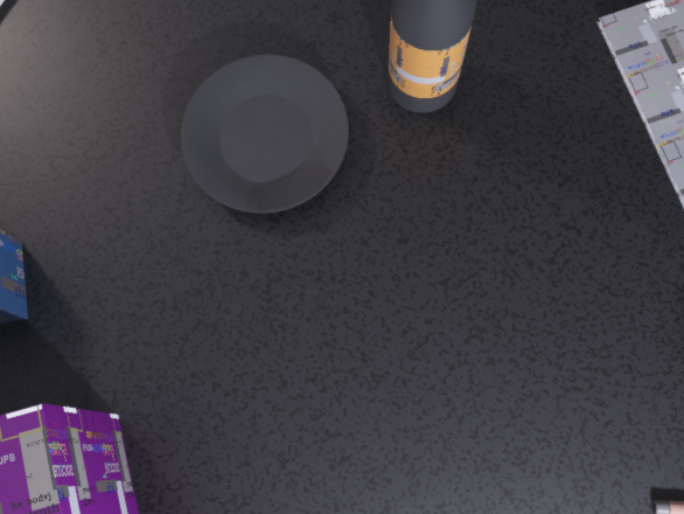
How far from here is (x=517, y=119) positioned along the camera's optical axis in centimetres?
93.7

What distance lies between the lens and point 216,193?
907 mm

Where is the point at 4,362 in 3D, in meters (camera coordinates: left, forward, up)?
(0.355, 0.896, -0.111)

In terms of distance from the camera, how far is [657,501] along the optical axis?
0.837 m

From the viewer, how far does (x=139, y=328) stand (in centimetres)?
89.9

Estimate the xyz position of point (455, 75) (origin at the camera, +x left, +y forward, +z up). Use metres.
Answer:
(-0.115, 0.880, 0.185)

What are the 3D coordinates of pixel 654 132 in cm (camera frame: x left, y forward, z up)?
(-32.7, 91.9, 13.1)

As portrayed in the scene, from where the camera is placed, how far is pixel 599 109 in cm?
93.7

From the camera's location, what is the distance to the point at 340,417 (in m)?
0.874

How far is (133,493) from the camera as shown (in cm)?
85.9

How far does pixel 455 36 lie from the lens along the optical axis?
0.780 metres

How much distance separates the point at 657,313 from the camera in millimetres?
888
